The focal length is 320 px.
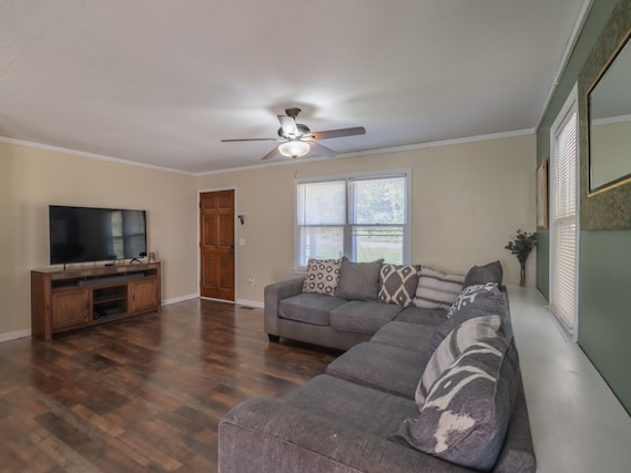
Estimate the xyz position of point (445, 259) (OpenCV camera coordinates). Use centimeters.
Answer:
(161, 29, 405)

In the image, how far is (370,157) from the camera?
449 cm

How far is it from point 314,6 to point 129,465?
265 cm

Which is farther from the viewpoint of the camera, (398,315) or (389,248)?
(389,248)

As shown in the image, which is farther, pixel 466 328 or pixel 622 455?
pixel 466 328

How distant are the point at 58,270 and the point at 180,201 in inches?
89.2

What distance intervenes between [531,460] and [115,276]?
16.4 ft

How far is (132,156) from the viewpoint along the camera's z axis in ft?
15.4

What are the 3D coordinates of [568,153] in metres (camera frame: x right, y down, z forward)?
(1.61, -0.53, 2.11)

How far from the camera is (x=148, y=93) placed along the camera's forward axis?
99.9 inches

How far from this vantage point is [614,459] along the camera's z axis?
87cm

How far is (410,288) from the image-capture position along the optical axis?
11.9 ft

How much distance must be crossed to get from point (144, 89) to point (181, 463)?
2604 mm

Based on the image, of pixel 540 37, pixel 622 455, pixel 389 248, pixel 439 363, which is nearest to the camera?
pixel 622 455

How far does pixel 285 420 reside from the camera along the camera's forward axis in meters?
1.09

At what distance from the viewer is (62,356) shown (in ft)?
10.7

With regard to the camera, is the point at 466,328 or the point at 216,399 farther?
the point at 216,399

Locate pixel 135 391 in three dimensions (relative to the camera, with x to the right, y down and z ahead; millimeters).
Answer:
(-1478, 1275, 2573)

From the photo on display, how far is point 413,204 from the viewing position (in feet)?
13.8

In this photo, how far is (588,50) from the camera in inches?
63.1

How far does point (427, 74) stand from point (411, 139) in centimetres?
167

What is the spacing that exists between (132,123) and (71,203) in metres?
1.96

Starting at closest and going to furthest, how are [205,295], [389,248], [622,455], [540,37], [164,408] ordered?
[622,455]
[540,37]
[164,408]
[389,248]
[205,295]
